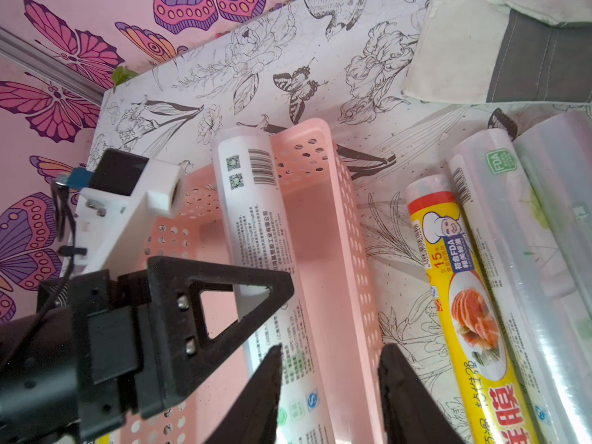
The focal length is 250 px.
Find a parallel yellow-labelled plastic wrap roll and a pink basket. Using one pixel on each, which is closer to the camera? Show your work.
Parallel yellow-labelled plastic wrap roll: at (492, 396), depth ≈ 16.6 cm
Pink basket: at (315, 178), depth ≈ 28.8 cm
Compare the depths: 16.6 < 28.8
Closer to the camera: parallel yellow-labelled plastic wrap roll
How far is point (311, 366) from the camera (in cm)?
16.8
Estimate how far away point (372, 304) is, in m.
0.23
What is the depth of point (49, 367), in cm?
11.0
